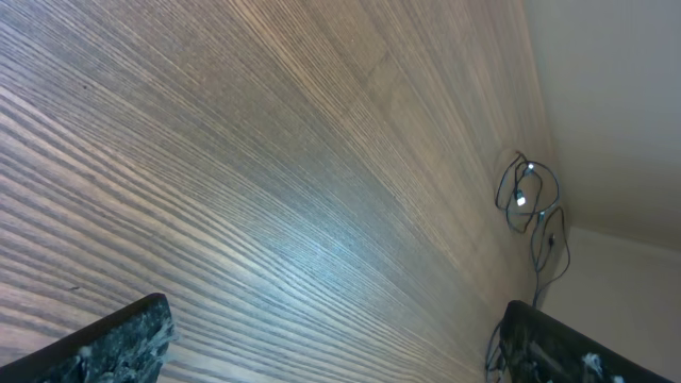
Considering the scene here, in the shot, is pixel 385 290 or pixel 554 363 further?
pixel 385 290

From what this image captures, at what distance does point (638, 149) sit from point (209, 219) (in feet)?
2.605

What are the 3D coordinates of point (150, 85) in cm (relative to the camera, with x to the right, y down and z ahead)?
(-11.4, -6.4, 20.5)

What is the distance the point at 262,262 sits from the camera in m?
0.286

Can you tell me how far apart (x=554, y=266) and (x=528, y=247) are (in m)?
0.305

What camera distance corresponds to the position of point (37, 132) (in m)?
0.175

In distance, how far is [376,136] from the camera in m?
0.351

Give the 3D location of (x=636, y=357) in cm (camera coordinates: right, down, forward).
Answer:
(70.5, 39.5, 81.5)

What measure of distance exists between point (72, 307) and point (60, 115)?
0.364 feet

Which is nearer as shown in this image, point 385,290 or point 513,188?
point 385,290

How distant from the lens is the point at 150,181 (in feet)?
0.707

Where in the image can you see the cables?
[527,198]

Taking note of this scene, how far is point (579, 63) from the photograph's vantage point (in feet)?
1.868

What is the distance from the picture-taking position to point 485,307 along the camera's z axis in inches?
26.10

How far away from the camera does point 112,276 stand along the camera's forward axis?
21.1 cm

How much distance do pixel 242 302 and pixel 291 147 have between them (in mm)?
133

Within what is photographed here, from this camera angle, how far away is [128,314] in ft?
0.253
